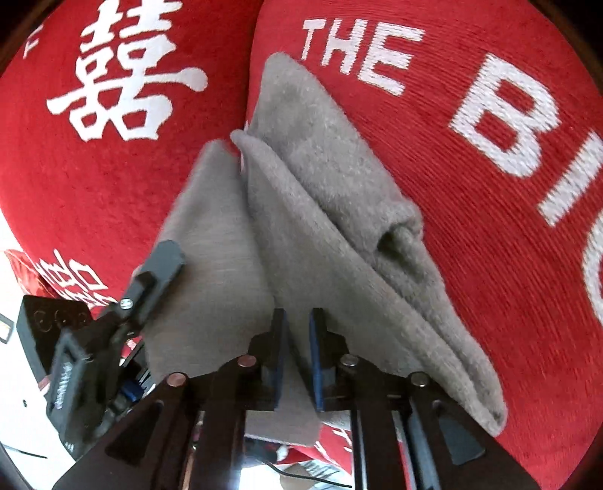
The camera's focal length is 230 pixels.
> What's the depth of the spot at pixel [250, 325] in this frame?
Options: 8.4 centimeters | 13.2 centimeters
13.2 centimeters
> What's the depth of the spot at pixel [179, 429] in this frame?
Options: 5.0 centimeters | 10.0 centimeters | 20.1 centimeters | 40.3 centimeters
5.0 centimeters
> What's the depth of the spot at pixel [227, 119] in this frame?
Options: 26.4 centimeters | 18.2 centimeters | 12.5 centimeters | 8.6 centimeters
26.4 centimeters
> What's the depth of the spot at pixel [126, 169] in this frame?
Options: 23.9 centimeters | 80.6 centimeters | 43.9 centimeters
23.9 centimeters
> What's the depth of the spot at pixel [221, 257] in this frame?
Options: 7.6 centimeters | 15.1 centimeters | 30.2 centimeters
15.1 centimeters
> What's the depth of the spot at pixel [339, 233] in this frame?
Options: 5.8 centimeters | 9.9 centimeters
9.9 centimeters
